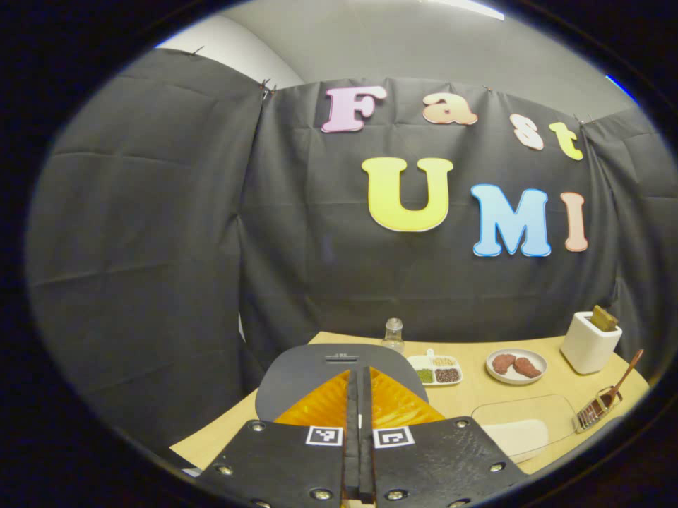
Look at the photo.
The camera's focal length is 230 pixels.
Would the surface at [228, 366] be more than 1.6 m from the camera in this shot?
A. Yes
B. No
B. No
Camera-to-surface at [223, 215] range?
A. 0.870 m
B. 0.429 m
A. 0.870 m
Estimate, in the real 3D scene, the distance from the surface at [437, 123] to the surface at [228, 366].
A. 1.529 m
B. 3.213 m
A. 1.529 m
Tell me the distance from the camera to the surface at [232, 320].
A. 1.299 m
B. 0.404 m
C. 0.880 m
D. 0.597 m
C. 0.880 m
Estimate how far from the lens the surface at [392, 128] is.
A. 0.807 m
B. 0.200 m
C. 0.402 m
A. 0.807 m
Could you estimate how far the surface at [437, 123] is from the camera?
A. 0.262 m
B. 0.445 m
C. 0.757 m
C. 0.757 m
Camera distance of the surface at [394, 129]?
A. 1.709 m
B. 0.805 m
C. 1.173 m
B. 0.805 m
What's the distance to the surface at [325, 178] from the camera position?
A. 0.583 m
B. 0.392 m
C. 0.264 m
D. 0.865 m
D. 0.865 m
